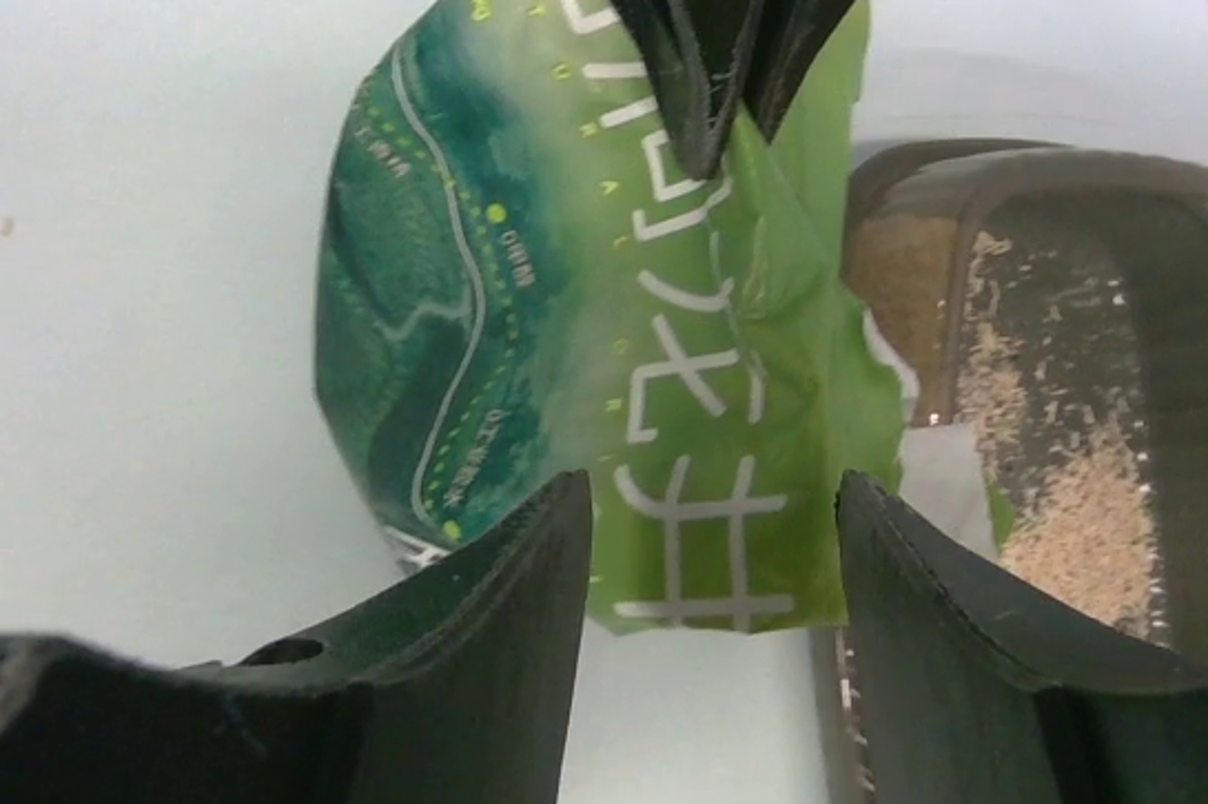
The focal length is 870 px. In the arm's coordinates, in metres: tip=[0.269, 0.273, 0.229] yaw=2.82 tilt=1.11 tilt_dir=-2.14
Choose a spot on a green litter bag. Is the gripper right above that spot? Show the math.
Green litter bag: pixel (544, 304)
Going straight down, the gripper lands at: (634, 499)
Offset right in the picture ~ -0.011 m
Offset up in the picture ~ 0.050 m
Picture right, in the arm's axes = (cos(yaw), sin(yaw)) = (cos(2.82), sin(2.82)) = (-0.949, 0.316)
Picture up, in the arm's axes = (-sin(yaw), cos(yaw)) = (-0.316, -0.949)
Move = offset right * picture right + offset up * picture up = -0.011 * (-0.949, 0.316) + 0.050 * (-0.316, -0.949) = (-0.005, -0.051) m
Target = tip + move = (0.269, 0.273) + (-0.005, -0.051) = (0.264, 0.222) m
Length of the move = sqrt((-0.005)**2 + (-0.051)**2) = 0.051 m
Lined up (within 0.02 m)? 0.051 >= 0.02, so no
